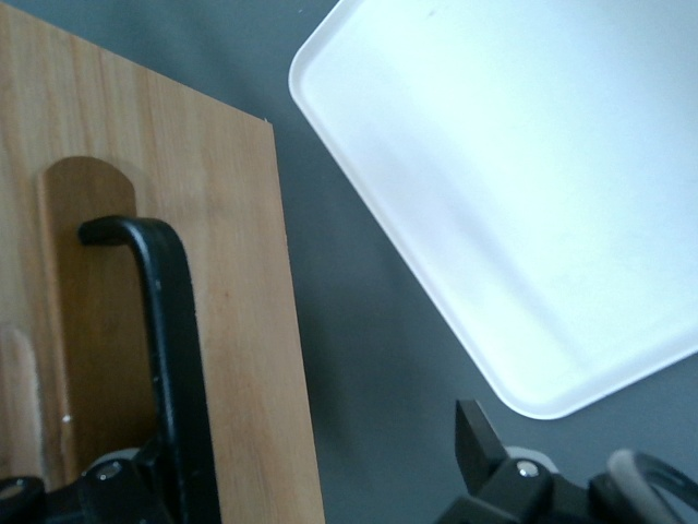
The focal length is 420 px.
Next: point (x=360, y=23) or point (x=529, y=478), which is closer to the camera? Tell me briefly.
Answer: Point (x=529, y=478) is closer to the camera.
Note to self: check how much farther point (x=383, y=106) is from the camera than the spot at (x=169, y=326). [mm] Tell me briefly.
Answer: Roughly 250 mm.
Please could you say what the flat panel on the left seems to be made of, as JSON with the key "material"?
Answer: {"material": "wood"}
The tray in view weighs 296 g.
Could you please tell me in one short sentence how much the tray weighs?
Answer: The tray weighs 296 g.
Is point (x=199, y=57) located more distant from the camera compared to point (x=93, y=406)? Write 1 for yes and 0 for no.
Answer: 1
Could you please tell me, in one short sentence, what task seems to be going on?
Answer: A gripper seems to be working close to a wooden object, with a tray nearby.
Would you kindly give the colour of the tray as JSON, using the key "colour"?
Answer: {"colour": "white"}
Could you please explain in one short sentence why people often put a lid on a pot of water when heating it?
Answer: A lid keeps the heat in, so the water boils sooner.
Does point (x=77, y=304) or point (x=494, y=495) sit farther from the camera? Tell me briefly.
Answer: Point (x=77, y=304) is farther.
